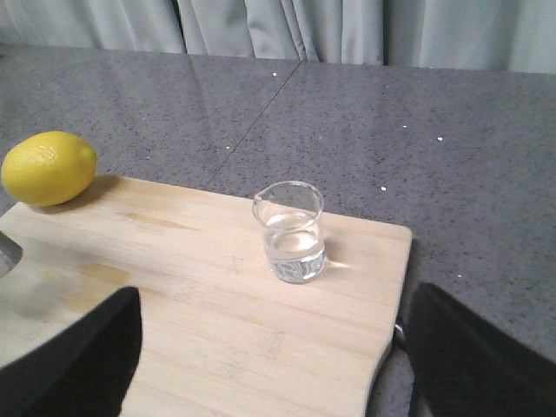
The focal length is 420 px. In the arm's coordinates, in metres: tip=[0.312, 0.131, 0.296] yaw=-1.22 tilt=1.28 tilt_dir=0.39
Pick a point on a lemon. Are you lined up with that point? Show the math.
Lemon: pixel (49, 168)
Going straight down, the gripper lands: below the picture
Gap right in the picture ≈ -0.213 m
Gap up in the picture ≈ 0.242 m
Picture right, in the arm's axes = (cos(yaw), sin(yaw)) = (cos(-1.22), sin(-1.22)) = (0.344, -0.939)
Picture up, in the arm's axes = (-sin(yaw), cos(yaw)) = (0.939, 0.344)
Move = gap right * picture right + gap up * picture up = -0.213 * (0.344, -0.939) + 0.242 * (0.939, 0.344) = (0.154, 0.283) m
Target = tip + move = (0.312, 0.131) + (0.154, 0.283) = (0.466, 0.414) m
Distance to move = sqrt(0.154^2 + 0.283^2) = 0.322 m
Lined up (within 0.02 m)? 0.322 >= 0.02, so no
